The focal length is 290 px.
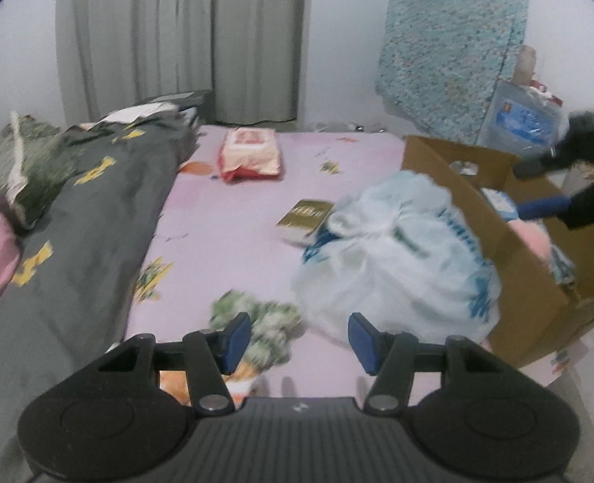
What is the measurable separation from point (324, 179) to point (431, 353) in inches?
18.97

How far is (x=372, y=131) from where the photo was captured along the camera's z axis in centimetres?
191.8

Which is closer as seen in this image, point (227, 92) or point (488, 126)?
point (488, 126)

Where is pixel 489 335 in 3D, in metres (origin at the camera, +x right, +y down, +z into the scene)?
(0.219, 0.106, 0.261)

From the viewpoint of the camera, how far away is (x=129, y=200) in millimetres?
369

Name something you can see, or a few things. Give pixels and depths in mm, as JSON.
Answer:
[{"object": "cardboard box", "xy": [489, 228], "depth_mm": 267}, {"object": "dark grey quilt", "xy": [85, 220], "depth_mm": 294}, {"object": "pink bed sheet", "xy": [227, 251], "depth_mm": 368}, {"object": "white plastic bag", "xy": [393, 259], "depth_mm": 246}, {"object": "teal mattress", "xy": [451, 55], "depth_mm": 1119}, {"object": "gold box", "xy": [304, 216], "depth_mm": 377}]

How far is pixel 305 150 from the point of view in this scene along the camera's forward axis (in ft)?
2.159

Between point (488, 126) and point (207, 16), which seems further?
point (207, 16)

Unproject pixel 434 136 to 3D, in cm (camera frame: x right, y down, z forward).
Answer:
(77.5, -60.0, 141.5)

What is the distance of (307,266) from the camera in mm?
316

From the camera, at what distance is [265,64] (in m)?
2.063

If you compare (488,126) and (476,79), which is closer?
(488,126)

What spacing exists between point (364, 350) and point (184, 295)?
253 millimetres

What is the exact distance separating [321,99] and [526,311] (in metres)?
2.183

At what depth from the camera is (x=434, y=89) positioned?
132.3cm

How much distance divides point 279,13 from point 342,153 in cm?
200.3

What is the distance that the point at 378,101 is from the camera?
6.625 ft

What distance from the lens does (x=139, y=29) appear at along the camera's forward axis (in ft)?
5.545
